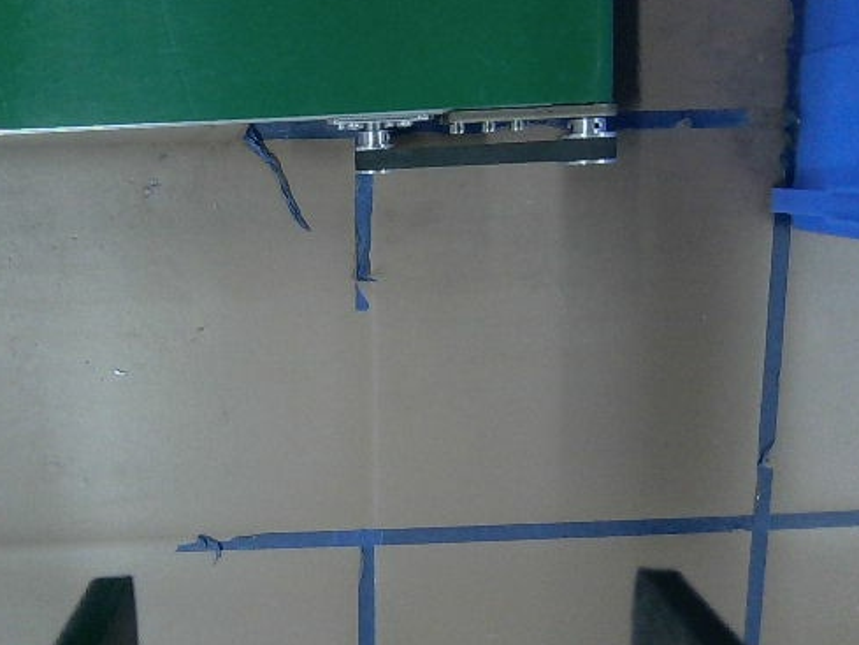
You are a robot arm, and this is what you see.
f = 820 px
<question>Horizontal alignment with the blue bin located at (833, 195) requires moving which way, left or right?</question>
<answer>right</answer>
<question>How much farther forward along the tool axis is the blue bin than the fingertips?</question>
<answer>25.8 cm</answer>
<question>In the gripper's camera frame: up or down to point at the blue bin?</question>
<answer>up</answer>
